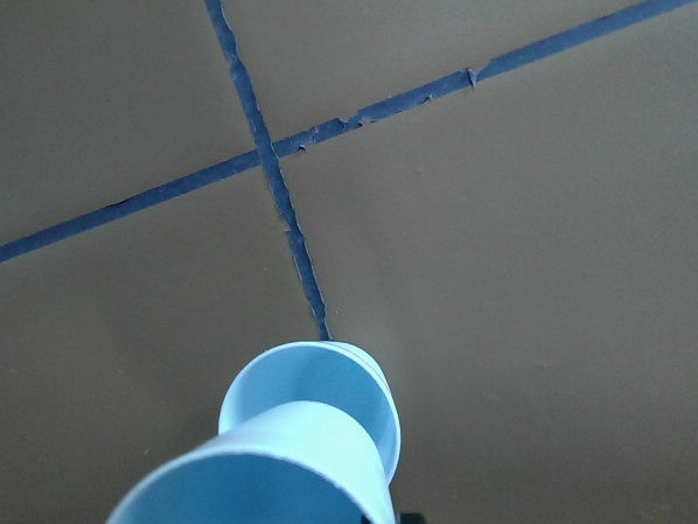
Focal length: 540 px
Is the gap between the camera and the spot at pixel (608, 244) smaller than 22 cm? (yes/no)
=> No
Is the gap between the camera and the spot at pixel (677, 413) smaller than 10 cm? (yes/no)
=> No
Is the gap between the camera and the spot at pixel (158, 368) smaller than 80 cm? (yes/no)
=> Yes
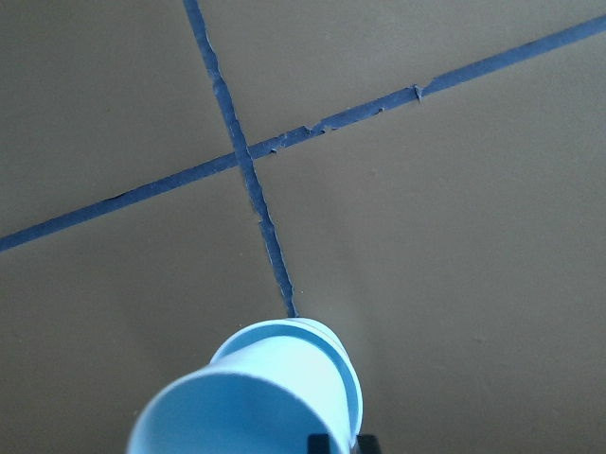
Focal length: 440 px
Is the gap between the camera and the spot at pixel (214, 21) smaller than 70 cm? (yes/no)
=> Yes
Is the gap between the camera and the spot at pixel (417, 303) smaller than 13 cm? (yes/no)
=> No
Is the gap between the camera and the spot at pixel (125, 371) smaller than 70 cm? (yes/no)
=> Yes
